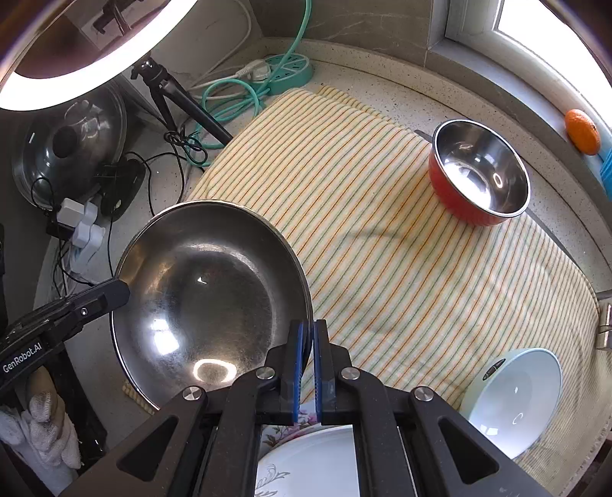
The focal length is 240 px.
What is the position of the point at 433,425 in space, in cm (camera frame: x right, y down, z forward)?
(3.6, 4.6, 4.9)

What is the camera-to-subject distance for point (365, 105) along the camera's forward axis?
0.906 feet

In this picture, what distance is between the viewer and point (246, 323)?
151 mm

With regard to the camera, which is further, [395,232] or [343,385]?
[395,232]

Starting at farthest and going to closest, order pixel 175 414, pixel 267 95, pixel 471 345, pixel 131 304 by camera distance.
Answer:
1. pixel 267 95
2. pixel 471 345
3. pixel 131 304
4. pixel 175 414

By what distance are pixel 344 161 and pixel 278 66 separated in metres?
0.21

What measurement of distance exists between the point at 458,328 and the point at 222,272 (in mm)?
203

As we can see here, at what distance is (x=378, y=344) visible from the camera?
19.2cm

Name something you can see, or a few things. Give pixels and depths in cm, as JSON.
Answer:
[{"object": "striped cloth", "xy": [402, 245], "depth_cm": 20.3}]

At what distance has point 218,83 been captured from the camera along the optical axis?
247mm

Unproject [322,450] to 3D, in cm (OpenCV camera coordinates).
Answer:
(1.3, 16.2, 16.1)

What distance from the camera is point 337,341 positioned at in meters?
0.20

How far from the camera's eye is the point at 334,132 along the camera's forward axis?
244 mm

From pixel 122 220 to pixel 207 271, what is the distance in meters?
0.33

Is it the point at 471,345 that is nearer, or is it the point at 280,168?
the point at 471,345

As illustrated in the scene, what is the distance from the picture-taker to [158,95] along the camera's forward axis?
21.4 centimetres

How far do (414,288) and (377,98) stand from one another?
292 millimetres

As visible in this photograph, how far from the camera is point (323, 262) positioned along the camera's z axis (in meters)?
0.21
